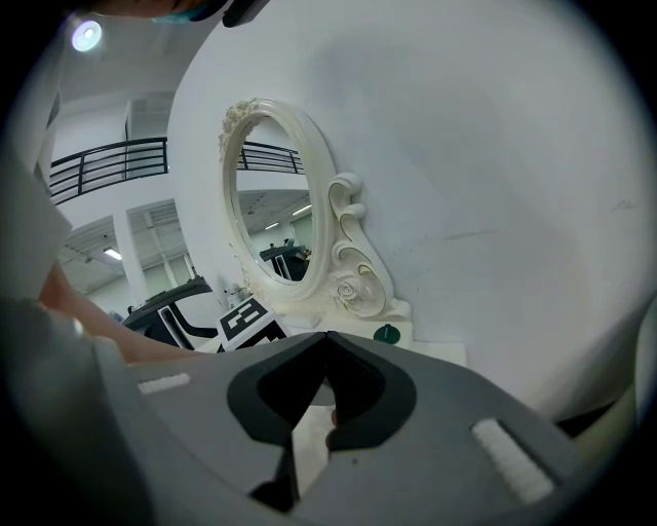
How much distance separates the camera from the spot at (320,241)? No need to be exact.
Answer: 35 cm
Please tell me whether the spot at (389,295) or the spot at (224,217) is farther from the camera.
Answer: The spot at (224,217)
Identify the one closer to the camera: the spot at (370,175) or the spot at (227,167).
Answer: The spot at (370,175)
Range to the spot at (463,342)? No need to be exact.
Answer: 27 cm
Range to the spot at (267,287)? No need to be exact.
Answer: 57 cm
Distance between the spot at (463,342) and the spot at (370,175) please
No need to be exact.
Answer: 42 cm
